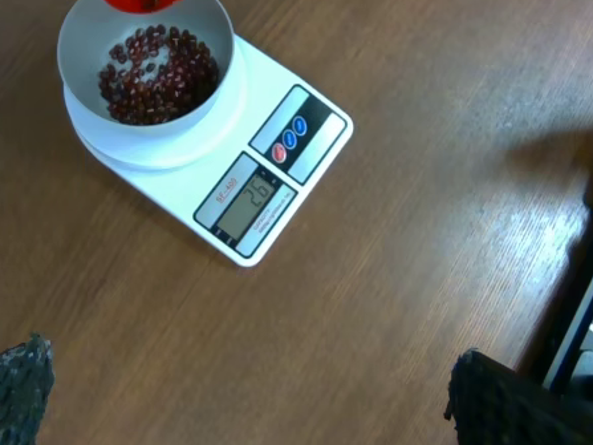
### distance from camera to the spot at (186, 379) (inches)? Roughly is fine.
About 13 inches.

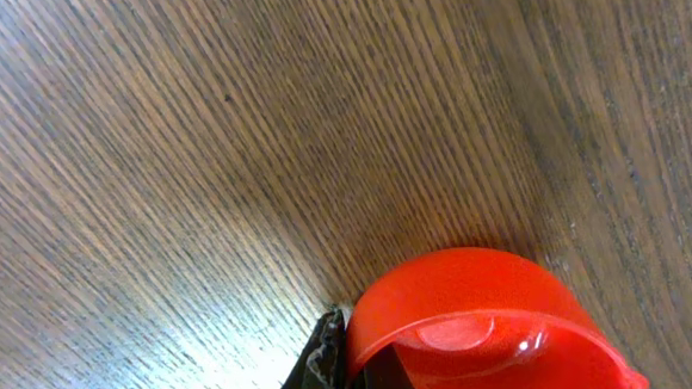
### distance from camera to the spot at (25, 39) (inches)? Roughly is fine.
About 3 inches.

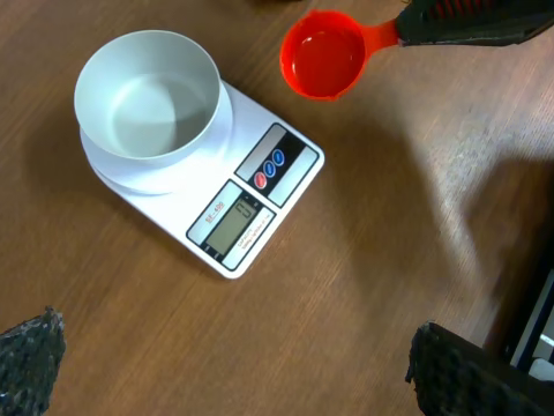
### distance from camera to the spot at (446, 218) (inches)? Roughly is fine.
About 15 inches.

